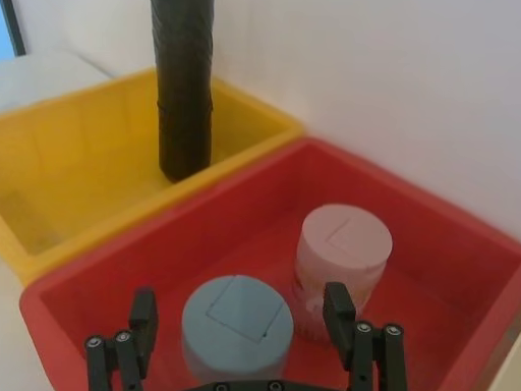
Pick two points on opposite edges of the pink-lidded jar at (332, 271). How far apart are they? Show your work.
Actual size ≈ 4.5 cm
Endpoints: (295, 264), (376, 281)
Size in pixels = √((376 − 295)² + (281 − 264)²) = 83 px
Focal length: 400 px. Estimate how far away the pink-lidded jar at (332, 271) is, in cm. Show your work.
Distance = focal length × actual size / size in pixels = 400 × 4.5 / 83 = 21.7 cm
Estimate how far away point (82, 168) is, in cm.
38.1
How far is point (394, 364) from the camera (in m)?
0.138
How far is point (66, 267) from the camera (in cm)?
20.9
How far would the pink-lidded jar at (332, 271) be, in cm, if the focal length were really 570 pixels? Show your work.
Distance = focal length × actual size / size in pixels = 570 × 4.5 / 83 = 30.9 cm
